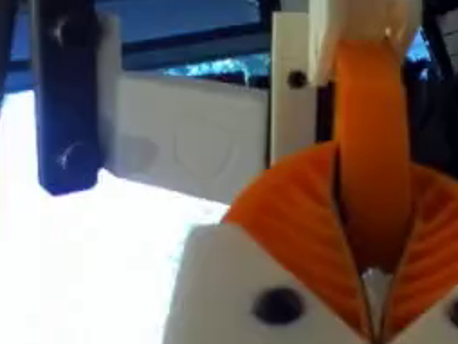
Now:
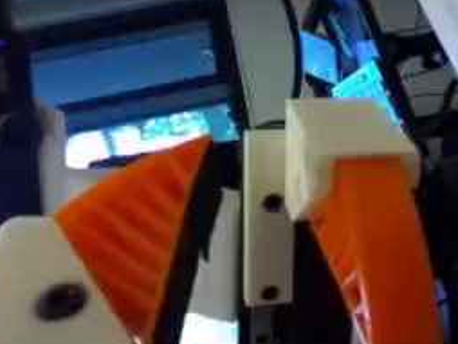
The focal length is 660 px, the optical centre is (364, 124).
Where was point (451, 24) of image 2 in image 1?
out of view
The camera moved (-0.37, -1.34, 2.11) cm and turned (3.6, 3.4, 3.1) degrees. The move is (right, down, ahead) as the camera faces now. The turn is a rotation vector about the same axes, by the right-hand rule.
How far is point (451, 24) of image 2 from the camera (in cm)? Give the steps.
Match in image 1: out of view, so can't triangulate
Depth ≈ 56.8 cm
